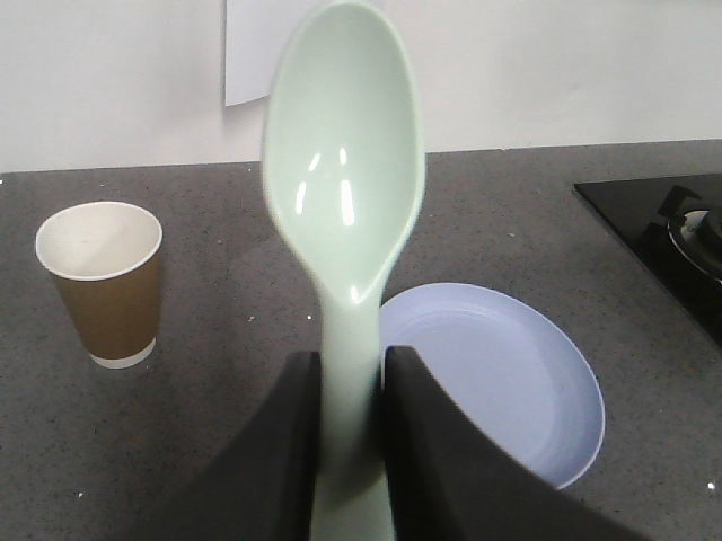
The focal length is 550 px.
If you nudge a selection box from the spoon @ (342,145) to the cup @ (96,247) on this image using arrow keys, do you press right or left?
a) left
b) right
a
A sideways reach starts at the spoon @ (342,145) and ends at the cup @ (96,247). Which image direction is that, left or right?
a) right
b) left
b
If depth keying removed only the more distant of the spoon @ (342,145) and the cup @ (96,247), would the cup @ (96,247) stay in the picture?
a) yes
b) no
b
